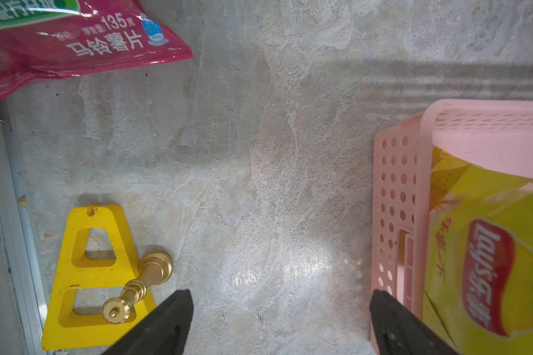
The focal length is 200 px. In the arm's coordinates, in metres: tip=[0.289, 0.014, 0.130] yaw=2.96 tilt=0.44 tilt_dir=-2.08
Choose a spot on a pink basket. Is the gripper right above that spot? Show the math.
Pink basket: at (517, 137)
Spot straight below the gripper: (265, 225)
Offset right in the image: about 0.304 m
Offset up in the image: about 0.089 m
Image right, in the arm's axes = (cos(yaw), sin(yaw)) = (cos(2.96), sin(2.96)) = (-0.984, 0.181)
Image up, in the arm's axes = (-sin(yaw), cos(yaw)) = (-0.181, -0.984)
Move = offset right * image right + offset up * image up = 0.304 * (-0.984, 0.181) + 0.089 * (-0.181, -0.984) = (-0.315, -0.033) m
Goal = tip + move = (0.289, 0.014) + (-0.315, -0.033) = (-0.026, -0.019) m
Length of the move = sqrt((-0.315)^2 + (-0.033)^2) = 0.317 m
Lined up (within 0.02 m)? 0.317 >= 0.02, so no
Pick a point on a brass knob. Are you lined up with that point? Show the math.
Brass knob: at (156, 265)
Spot straight below the gripper: (265, 225)
Offset right in the image: about -0.104 m
Offset up in the image: about -0.027 m
Image right, in the arm's axes = (cos(yaw), sin(yaw)) = (cos(2.96), sin(2.96)) = (-0.984, 0.181)
Image up, in the arm's axes = (-sin(yaw), cos(yaw)) = (-0.181, -0.984)
Move = offset right * image right + offset up * image up = -0.104 * (-0.984, 0.181) + (-0.027) * (-0.181, -0.984) = (0.107, 0.008) m
Goal = tip + move = (0.289, 0.014) + (0.107, 0.008) = (0.396, 0.022) m
Length of the move = sqrt(0.107^2 + 0.008^2) = 0.107 m
Lined up (within 0.02 m)? 0.107 >= 0.02, so no
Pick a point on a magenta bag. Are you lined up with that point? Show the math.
Magenta bag: at (67, 34)
Spot straight below the gripper: (265, 225)
Offset right in the image: about -0.126 m
Offset up in the image: about 0.137 m
Image right, in the arm's axes = (cos(yaw), sin(yaw)) = (cos(2.96), sin(2.96)) = (-0.984, 0.181)
Image up, in the arm's axes = (-sin(yaw), cos(yaw)) = (-0.181, -0.984)
Move = offset right * image right + offset up * image up = -0.126 * (-0.984, 0.181) + 0.137 * (-0.181, -0.984) = (0.099, -0.158) m
Goal = tip + move = (0.289, 0.014) + (0.099, -0.158) = (0.388, -0.144) m
Length of the move = sqrt(0.099^2 + (-0.158)^2) = 0.186 m
Lined up (within 0.02 m)? 0.186 >= 0.02, so no
